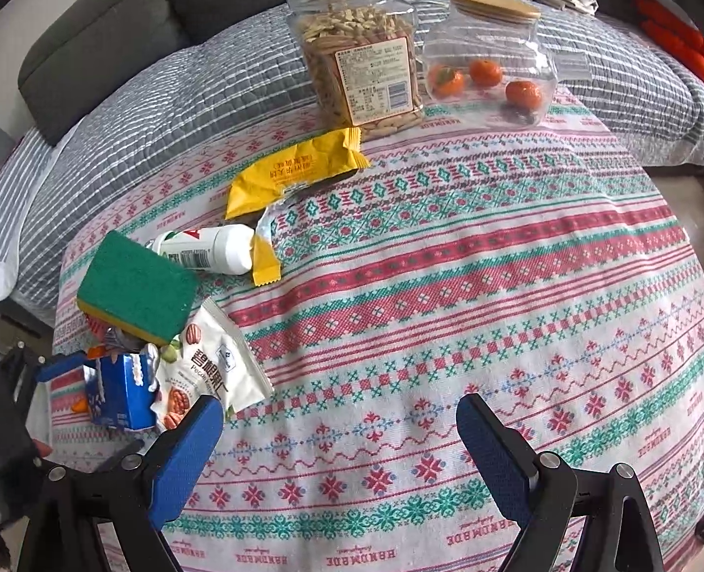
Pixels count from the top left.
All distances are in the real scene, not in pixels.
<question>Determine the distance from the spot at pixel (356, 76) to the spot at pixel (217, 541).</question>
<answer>approx 35.7 centimetres</answer>
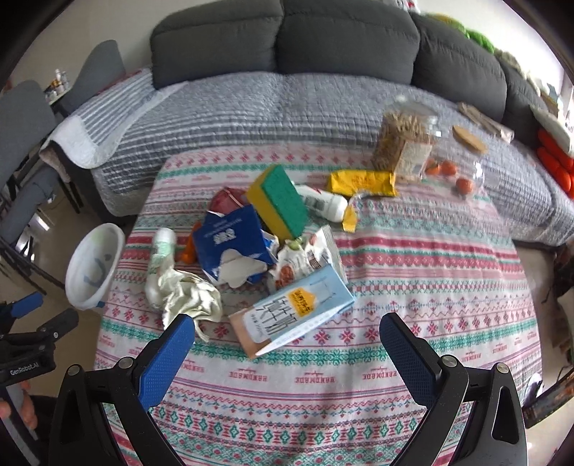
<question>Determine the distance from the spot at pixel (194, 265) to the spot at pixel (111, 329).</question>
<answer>approx 16.2 centimetres</answer>
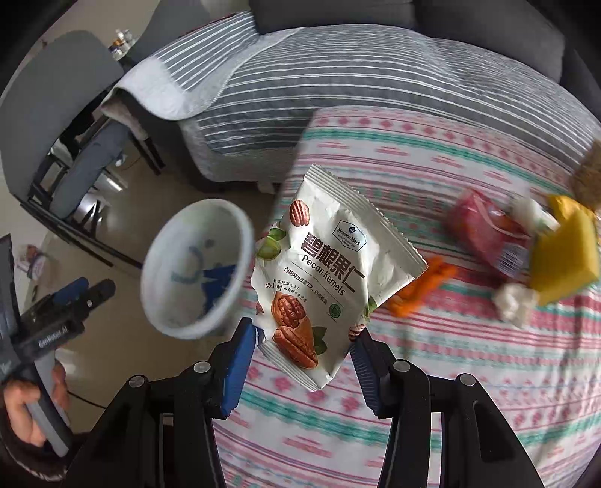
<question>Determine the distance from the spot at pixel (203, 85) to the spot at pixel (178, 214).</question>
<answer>approx 31.9 centimetres</answer>
